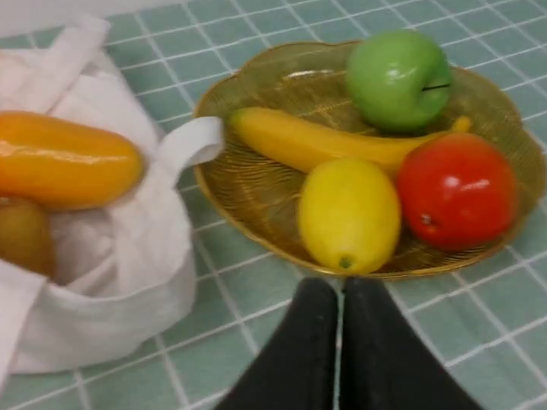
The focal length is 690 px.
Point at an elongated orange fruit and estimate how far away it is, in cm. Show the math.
Position in the image: (34, 158)
Edge pixels: (31, 201), (42, 115)
Span in the image = sqrt((42 - 31)**2 + (201 - 115)**2) = 87 px
True span ~ 5.0 cm
Depth = focal length * true span / span in the image = 690 * 5.0 / 87 = 39.7 cm
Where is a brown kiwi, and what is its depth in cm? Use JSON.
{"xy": [7, 234], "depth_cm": 37.5}
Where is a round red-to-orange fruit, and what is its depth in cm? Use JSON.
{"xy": [457, 190], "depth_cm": 41.1}
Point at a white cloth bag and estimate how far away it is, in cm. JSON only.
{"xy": [85, 325], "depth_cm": 31.8}
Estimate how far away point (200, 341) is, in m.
0.394
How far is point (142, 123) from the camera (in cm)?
44.4
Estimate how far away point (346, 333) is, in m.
0.100
